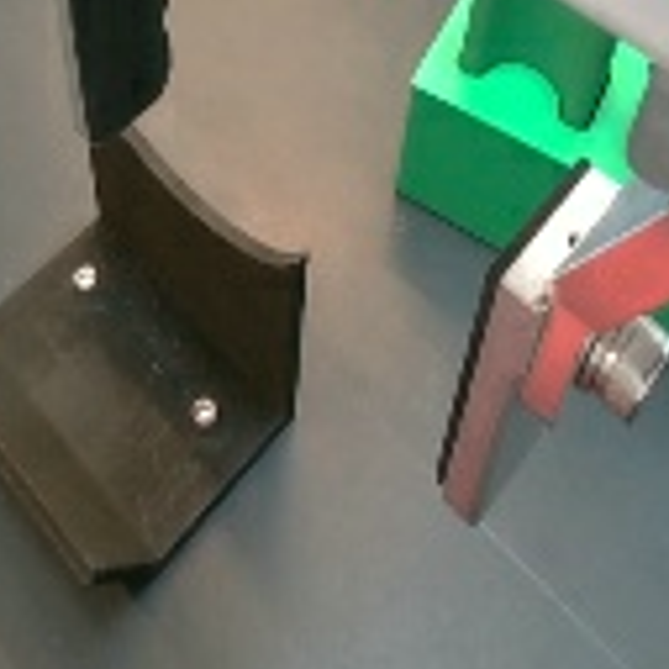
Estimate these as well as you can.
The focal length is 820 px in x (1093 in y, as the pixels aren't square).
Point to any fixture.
113,402

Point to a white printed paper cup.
Not found

